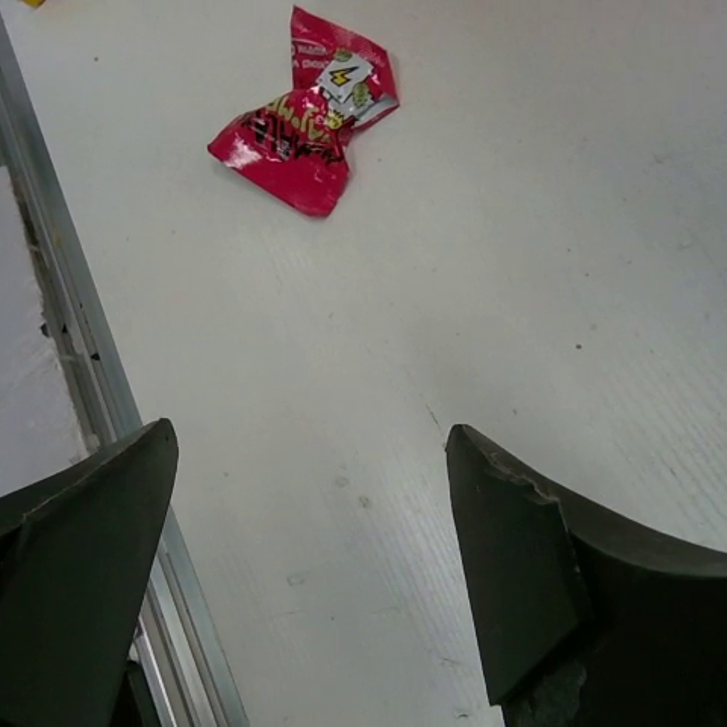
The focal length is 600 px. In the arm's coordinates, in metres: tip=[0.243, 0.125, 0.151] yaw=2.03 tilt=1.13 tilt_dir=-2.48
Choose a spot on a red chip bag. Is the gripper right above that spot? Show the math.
Red chip bag: at (285, 144)
Spot straight below the gripper: (440, 464)
Gap right in the image ≈ -0.077 m
Gap up in the image ≈ 0.175 m
Image right, in the arm's axes = (cos(yaw), sin(yaw)) = (cos(2.03), sin(2.03)) = (-0.443, 0.896)
Image up, in the arm's axes = (-sin(yaw), cos(yaw)) = (-0.896, -0.443)
Move = gap right * image right + gap up * image up = -0.077 * (-0.443, 0.896) + 0.175 * (-0.896, -0.443) = (-0.123, -0.147) m
New position = tip + move = (0.243, 0.125) + (-0.123, -0.147) = (0.120, -0.022) m
Length of the move = sqrt((-0.123)^2 + (-0.147)^2) = 0.192 m
Lined up (within 0.02 m)? 0.192 >= 0.02, so no
